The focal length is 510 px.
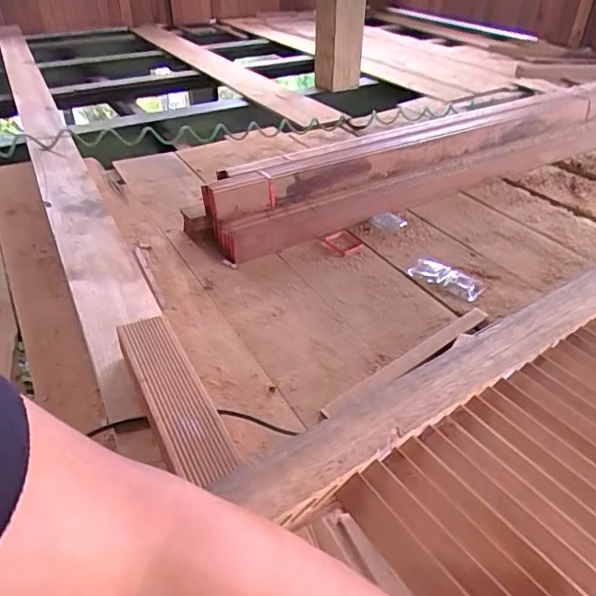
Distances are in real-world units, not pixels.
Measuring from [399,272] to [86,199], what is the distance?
2.326ft

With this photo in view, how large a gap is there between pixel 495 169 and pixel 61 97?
1761mm

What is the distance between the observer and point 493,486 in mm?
485

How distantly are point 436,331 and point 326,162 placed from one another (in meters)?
0.510

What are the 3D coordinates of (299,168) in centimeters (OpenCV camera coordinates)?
(0.3, -29.2, 114.5)

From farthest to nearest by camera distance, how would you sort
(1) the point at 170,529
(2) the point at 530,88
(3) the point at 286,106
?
1. (2) the point at 530,88
2. (3) the point at 286,106
3. (1) the point at 170,529

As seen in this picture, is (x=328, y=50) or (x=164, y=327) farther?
(x=328, y=50)

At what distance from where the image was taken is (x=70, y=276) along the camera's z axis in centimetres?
88.6

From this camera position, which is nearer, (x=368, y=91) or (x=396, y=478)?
(x=396, y=478)

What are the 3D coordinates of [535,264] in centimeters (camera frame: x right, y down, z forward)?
(50.5, -7.1, 108.4)

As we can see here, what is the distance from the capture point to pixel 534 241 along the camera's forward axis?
45.76 inches

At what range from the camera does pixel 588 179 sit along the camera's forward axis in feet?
4.667

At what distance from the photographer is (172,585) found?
22.6 cm

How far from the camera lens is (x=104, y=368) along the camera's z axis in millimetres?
712

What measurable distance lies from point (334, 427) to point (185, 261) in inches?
26.80

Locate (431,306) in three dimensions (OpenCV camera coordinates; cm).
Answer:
(25.3, 1.7, 96.6)

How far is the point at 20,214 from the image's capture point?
2.970 ft

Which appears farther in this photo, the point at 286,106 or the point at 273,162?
the point at 286,106

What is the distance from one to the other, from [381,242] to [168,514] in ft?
3.167

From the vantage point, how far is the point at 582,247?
1154 mm

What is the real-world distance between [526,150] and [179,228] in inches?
39.79

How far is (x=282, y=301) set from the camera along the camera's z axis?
0.967 metres

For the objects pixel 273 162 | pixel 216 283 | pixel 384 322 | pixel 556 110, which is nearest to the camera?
pixel 384 322
